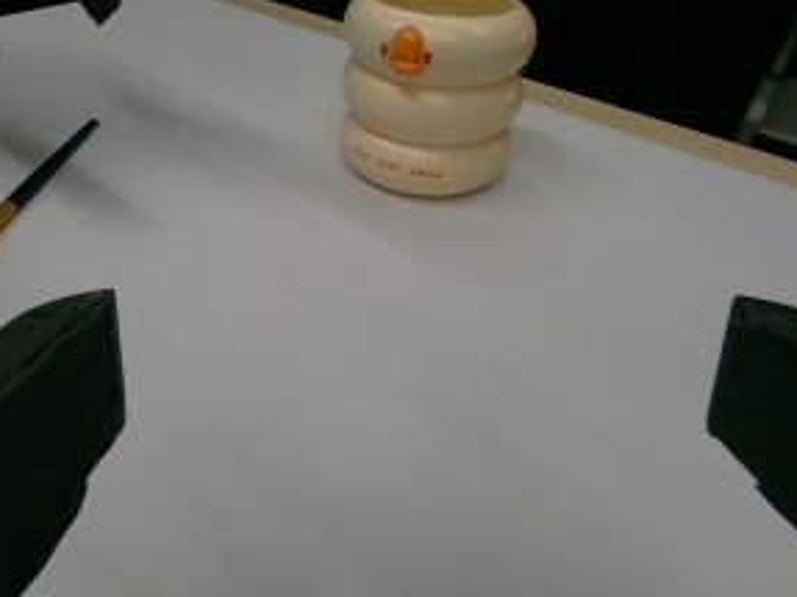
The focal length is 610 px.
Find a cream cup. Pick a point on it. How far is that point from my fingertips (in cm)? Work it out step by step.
Where the fingertips would meet: pixel (402, 298), depth ≈ 11.2 cm
Cream cup: pixel (434, 31), depth ≈ 28.7 cm
Forward = object depth - fingertip depth = 28.7 - 11.2 = 17.5 cm
Right of the fingertips ≈ 2.9 cm
Down from the fingertips ≈ -11.7 cm
Total distance = sqrt(forward^2 + right^2 + down^2) = sqrt(17.5^2 + 2.9^2 + (-11.7)^2) = 21.2 cm
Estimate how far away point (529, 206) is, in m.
0.342
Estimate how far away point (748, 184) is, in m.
0.371
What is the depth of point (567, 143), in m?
0.409
